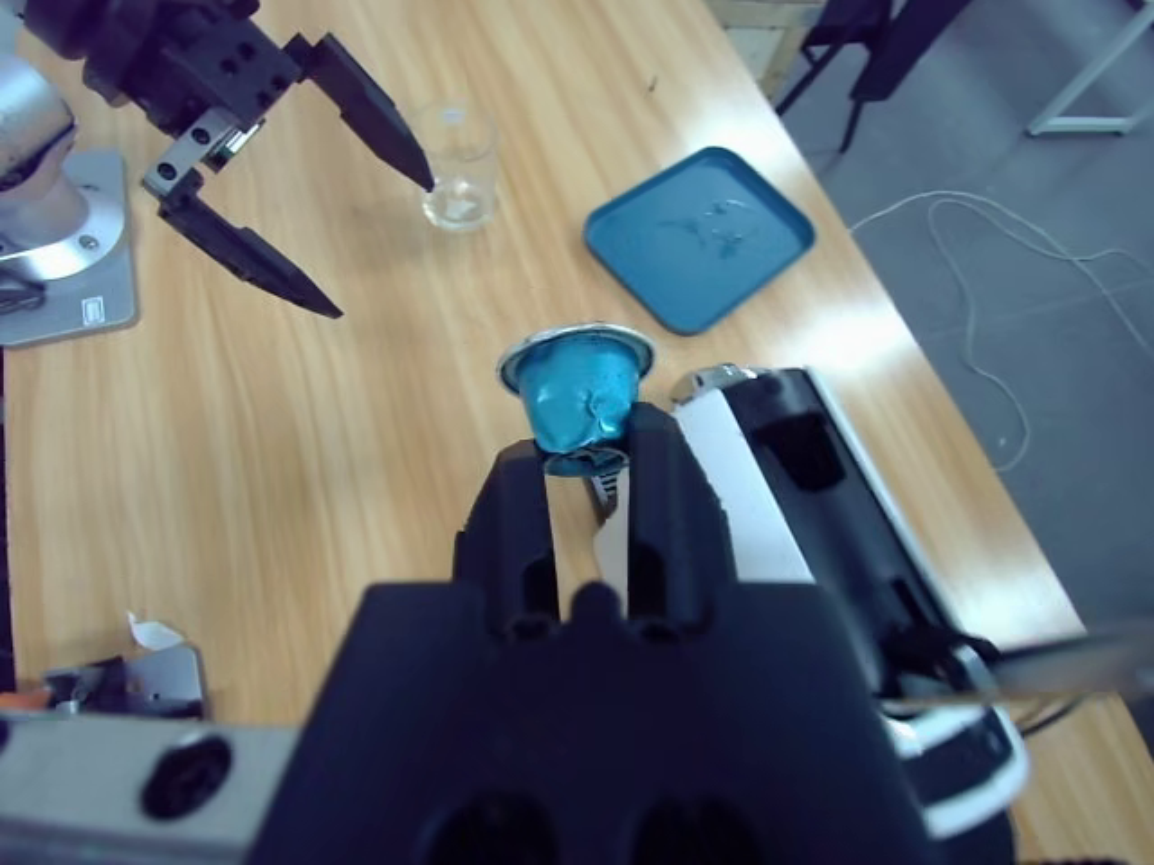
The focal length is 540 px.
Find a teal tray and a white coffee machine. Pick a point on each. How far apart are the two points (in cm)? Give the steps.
Teal tray: pixel (702, 236), depth ≈ 57.1 cm
White coffee machine: pixel (812, 476), depth ≈ 23.2 cm
Difference in the image plane ≈ 24.5 cm
Depth difference = 57.1 - 23.2 = 33.9 cm
Distance = √(difference in the image plane² + depth difference²) = √(24.5² + 33.9²) = 41.8 cm
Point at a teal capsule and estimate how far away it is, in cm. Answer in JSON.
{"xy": [577, 386], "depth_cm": 11.5}
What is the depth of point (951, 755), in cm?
19.5
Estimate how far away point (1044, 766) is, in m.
0.432
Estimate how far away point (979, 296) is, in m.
1.784
